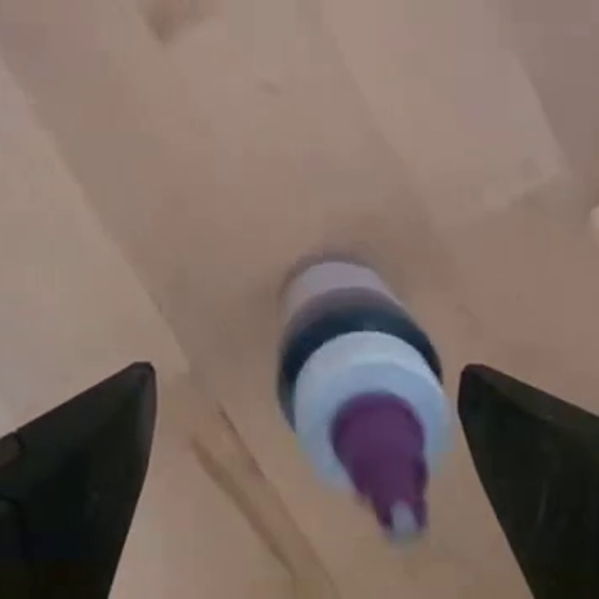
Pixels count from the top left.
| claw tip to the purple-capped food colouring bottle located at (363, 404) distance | 1.9 cm |
